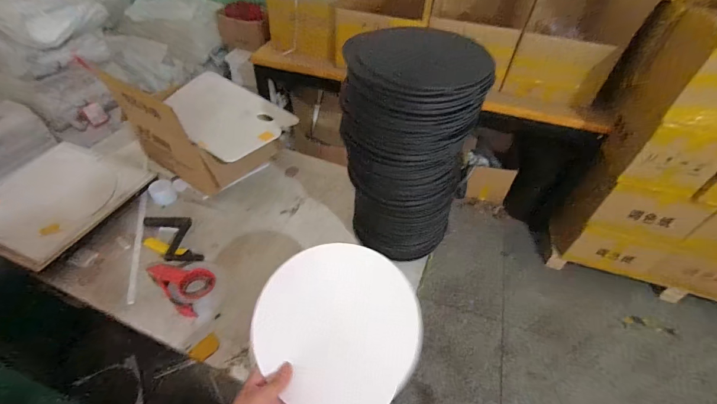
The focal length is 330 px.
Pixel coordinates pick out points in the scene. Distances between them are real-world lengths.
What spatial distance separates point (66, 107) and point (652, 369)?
2.865 m

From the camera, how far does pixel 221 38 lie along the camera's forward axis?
85.06 inches

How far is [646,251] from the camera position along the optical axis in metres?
1.527

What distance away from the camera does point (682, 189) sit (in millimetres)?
1273

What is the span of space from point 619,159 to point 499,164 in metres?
0.657

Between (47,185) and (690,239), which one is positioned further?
(690,239)

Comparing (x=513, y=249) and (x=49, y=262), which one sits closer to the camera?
(x=49, y=262)

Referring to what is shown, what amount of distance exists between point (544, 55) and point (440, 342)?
1.346 metres

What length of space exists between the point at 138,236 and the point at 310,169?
1.710 feet

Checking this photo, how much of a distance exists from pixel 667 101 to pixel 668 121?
0.153m

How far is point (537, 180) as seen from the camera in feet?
5.983

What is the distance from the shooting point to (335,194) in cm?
105.2

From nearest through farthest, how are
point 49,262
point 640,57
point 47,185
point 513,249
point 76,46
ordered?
1. point 49,262
2. point 47,185
3. point 640,57
4. point 76,46
5. point 513,249

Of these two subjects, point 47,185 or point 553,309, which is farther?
point 553,309

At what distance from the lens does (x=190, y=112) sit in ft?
3.061

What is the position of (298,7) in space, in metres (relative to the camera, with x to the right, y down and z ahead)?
(-0.290, -0.938, 1.601)

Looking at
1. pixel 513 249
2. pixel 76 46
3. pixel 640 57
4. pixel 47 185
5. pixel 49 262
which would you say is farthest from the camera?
pixel 513 249

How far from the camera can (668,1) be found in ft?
3.966

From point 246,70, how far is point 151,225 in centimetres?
152.1

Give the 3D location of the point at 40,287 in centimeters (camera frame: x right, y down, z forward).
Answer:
(-75.6, 20.3, 78.9)

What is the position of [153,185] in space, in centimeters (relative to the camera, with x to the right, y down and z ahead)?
(-61.3, -4.9, 99.2)

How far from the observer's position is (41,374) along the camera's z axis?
0.747m

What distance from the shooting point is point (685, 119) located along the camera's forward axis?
111.7 centimetres
